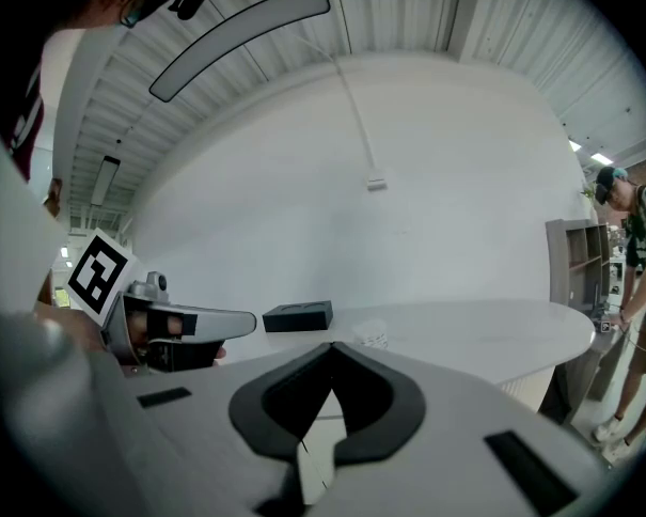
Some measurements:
Locate any container and estimate the distance from the camera (centimetres). Answer: (x=369, y=334), 29 cm
